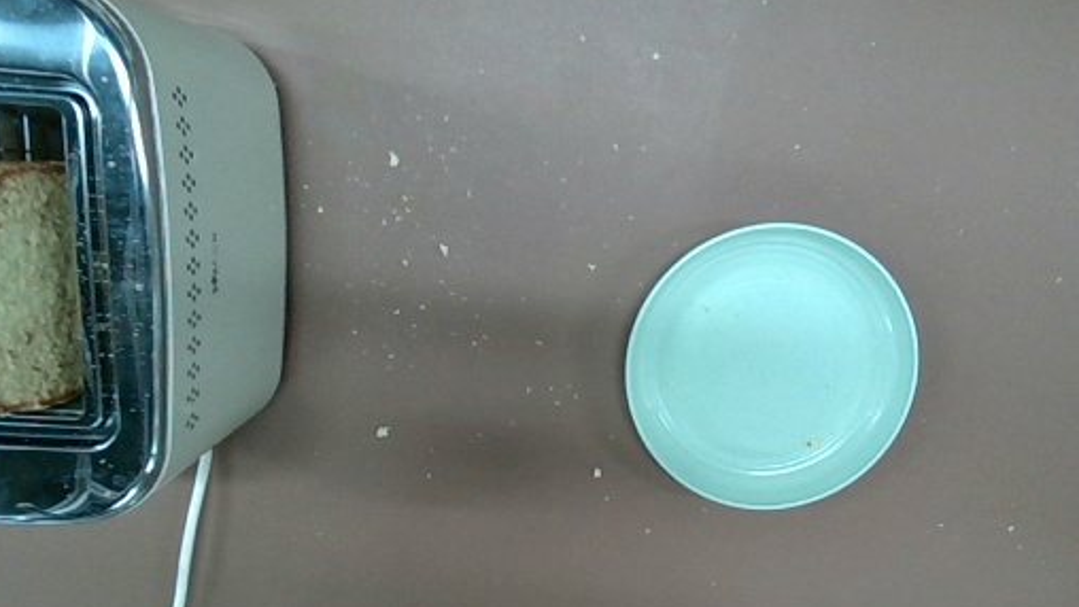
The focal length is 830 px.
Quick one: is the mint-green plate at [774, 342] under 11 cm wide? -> No
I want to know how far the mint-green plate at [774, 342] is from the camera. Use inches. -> 22.1 in
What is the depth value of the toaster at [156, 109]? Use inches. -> 14.1 in
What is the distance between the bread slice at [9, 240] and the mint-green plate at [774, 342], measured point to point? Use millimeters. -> 424 mm
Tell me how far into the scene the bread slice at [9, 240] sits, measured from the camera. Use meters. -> 0.341 m
